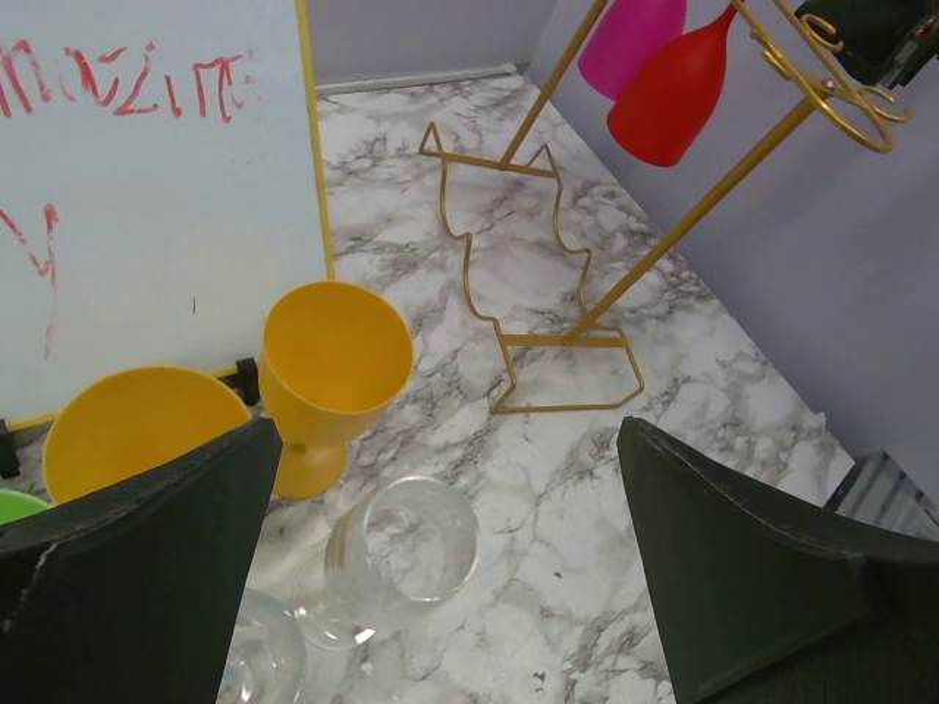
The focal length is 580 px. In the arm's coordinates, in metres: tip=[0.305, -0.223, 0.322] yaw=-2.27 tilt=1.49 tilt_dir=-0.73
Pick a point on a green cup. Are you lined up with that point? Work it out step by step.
Green cup: pixel (18, 505)
Going straight down, the gripper lands at: (284, 629)
Error right in the picture ≈ -0.127 m
Error up in the picture ≈ 0.012 m
Picture right, in the arm's axes = (cos(yaw), sin(yaw)) = (cos(-2.27), sin(-2.27)) = (-0.644, -0.765)
Picture up, in the arm's axes = (-sin(yaw), cos(yaw)) = (0.765, -0.644)
Move = error right · picture right + error up · picture up = -0.127 · (-0.644, -0.765) + 0.012 · (0.765, -0.644) = (0.091, 0.089) m
Goal = tip + move = (0.305, -0.223) + (0.091, 0.089) = (0.396, -0.134) m
Length of the move = √(0.091² + 0.089²) = 0.127 m
Lined up (within 0.02 m)? 0.127 ≥ 0.02, so no
